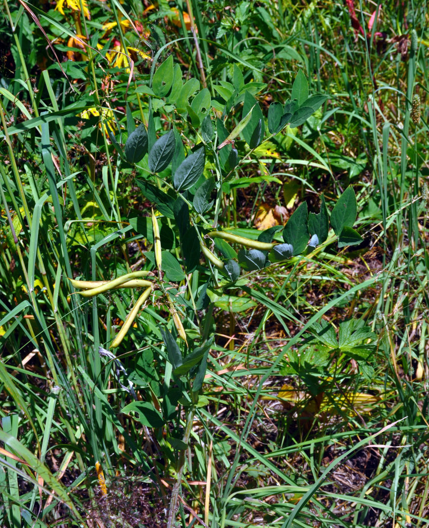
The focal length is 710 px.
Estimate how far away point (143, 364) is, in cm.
64.2
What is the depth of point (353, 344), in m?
0.711
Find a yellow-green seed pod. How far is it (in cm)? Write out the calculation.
Position in the image: (100, 283)
Edge pixels: (72, 284), (151, 283)
Apparent size = √((151 - 72)² + (284 - 283)²) = 79 px
True size ≈ 5.5 cm
Distance = focal length × true size / apparent size = 710 × 5.5 / 79 = 49.4 cm
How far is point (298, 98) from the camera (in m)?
0.588
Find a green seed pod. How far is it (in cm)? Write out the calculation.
Position in the image: (242, 241)
Edge pixels: (207, 233), (272, 247)
Apparent size = √((272 - 207)² + (247 - 233)²) = 66 px
True size ≈ 4.7 cm
Distance = focal length × true size / apparent size = 710 × 4.7 / 66 = 50.6 cm
